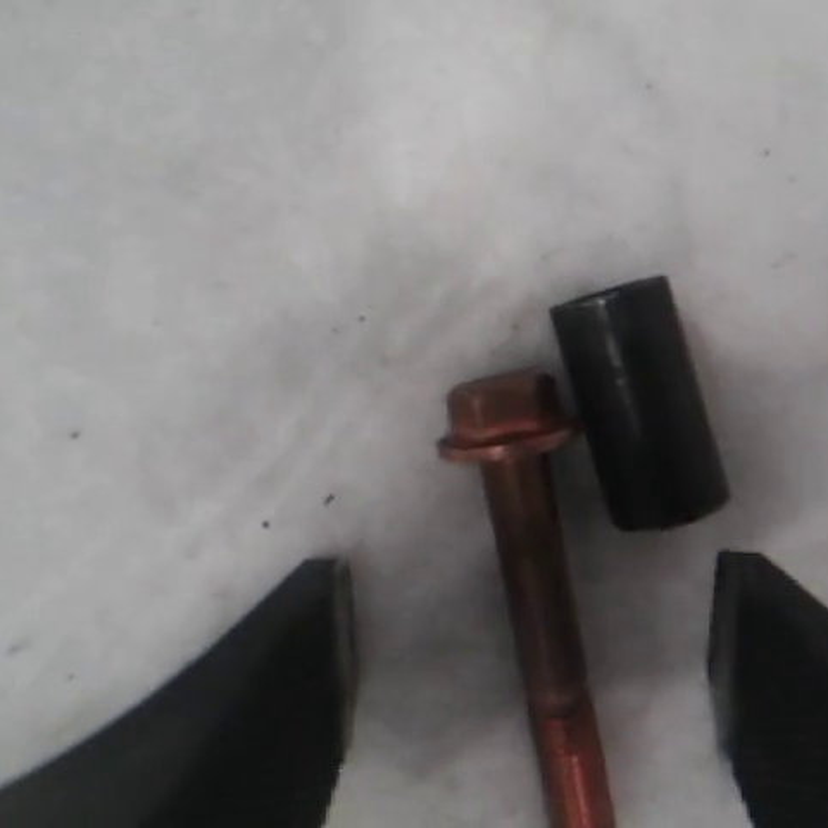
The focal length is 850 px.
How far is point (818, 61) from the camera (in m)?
0.140
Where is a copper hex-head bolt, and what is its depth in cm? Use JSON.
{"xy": [509, 421], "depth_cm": 11.6}
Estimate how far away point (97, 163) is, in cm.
11.5
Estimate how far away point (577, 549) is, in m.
0.132
